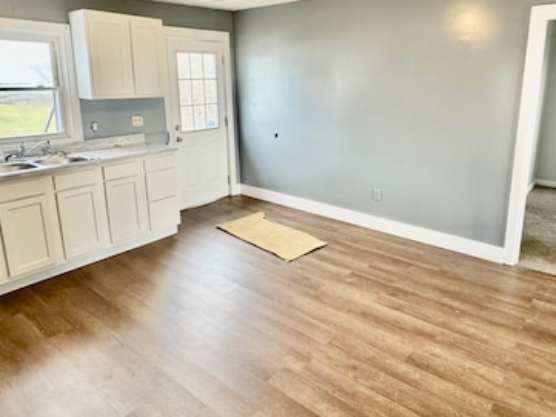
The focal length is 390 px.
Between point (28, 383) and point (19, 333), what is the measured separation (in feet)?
1.88

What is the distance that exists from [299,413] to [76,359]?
1.38 meters

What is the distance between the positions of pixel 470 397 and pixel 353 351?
2.17 feet

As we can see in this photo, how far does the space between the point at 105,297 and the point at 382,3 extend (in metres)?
3.56

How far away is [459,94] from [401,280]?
67.5 inches

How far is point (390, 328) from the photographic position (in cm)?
267

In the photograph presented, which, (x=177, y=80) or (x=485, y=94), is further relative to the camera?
(x=177, y=80)

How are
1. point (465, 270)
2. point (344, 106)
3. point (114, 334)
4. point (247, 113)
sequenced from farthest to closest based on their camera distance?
1. point (247, 113)
2. point (344, 106)
3. point (465, 270)
4. point (114, 334)

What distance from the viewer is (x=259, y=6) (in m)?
4.55

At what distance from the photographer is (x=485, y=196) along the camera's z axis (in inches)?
134

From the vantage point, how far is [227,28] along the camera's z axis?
4867 millimetres

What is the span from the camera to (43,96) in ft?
11.9

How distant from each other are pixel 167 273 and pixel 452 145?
2795 mm

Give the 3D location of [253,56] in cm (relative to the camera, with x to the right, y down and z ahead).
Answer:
(-31, -200, 485)

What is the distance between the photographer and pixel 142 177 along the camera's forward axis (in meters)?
3.85

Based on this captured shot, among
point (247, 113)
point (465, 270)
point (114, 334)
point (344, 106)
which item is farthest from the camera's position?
point (247, 113)

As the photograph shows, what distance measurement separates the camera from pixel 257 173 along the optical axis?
5.37 metres

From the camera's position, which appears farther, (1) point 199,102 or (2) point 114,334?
(1) point 199,102

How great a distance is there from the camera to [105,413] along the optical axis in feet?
6.95

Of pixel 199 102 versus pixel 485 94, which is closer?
pixel 485 94

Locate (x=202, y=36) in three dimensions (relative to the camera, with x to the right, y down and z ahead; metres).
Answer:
(-0.92, -2.16, 4.63)

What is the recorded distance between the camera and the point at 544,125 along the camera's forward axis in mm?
5498

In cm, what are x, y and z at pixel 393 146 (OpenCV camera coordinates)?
(119, -65, 388)
